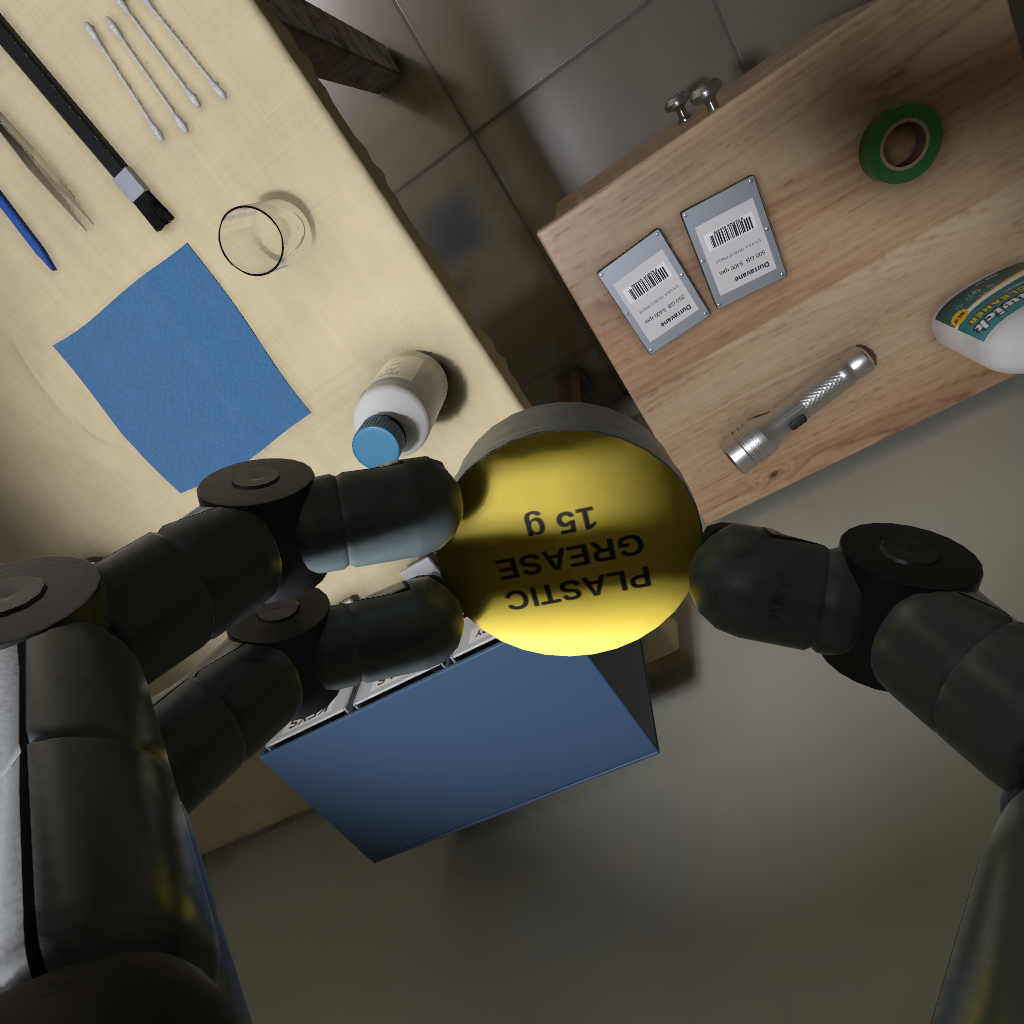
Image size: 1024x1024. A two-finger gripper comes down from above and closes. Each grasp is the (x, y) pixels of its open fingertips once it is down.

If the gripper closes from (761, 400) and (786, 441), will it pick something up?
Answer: Yes

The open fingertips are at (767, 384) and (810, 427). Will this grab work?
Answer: Yes

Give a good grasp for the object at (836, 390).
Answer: [[785, 377], [790, 435]]

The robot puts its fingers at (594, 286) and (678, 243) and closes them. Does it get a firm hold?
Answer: Yes

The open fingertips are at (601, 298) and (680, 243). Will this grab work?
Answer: Yes

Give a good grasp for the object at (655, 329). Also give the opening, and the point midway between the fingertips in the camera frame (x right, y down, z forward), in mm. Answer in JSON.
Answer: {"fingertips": [[613, 315], [685, 252]], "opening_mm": 90, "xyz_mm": [135, -225, 679]}

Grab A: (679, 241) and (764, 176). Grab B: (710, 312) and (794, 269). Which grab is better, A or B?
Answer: A

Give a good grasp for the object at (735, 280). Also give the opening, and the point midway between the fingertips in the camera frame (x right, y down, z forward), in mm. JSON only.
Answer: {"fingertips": [[681, 246], [773, 203]], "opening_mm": 89, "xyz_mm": [204, -272, 649]}

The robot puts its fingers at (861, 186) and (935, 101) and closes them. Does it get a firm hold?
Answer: Yes

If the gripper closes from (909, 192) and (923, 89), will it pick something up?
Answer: Yes

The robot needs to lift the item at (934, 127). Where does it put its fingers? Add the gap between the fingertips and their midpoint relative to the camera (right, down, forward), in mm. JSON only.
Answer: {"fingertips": [[884, 195], [909, 90]], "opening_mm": 82, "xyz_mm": [341, -326, 608]}

